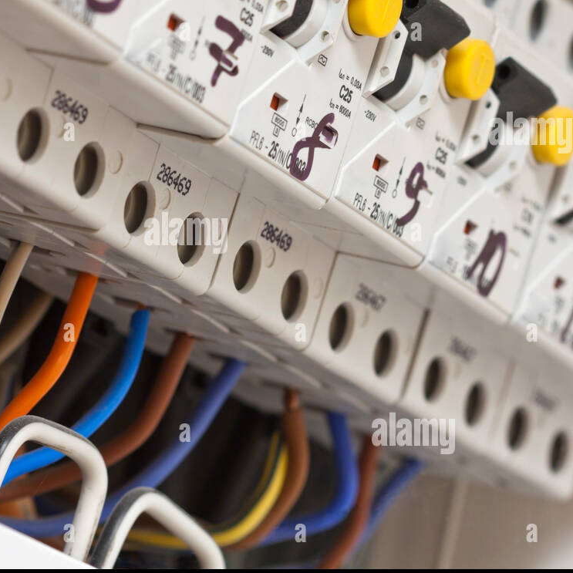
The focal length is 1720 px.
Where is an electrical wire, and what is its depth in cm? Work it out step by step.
Position in the image: (160, 461)
Endpoints: (32, 535), (244, 369)
Apparent size = sqrt((244 - 32)^2 + (535 - 369)^2) = 269 px
True size: about 5.5 cm
Distance from the camera = focal length * true size / apparent size = 1720 * 5.5 / 269 = 35.2 cm
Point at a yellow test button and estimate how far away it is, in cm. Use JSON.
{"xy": [375, 5], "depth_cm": 29.1}
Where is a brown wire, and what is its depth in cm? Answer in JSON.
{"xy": [116, 443], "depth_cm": 34.4}
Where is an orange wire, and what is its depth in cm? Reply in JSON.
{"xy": [52, 358], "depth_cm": 31.4}
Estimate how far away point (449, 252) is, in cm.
32.0
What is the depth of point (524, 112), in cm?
33.1
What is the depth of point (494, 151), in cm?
32.6
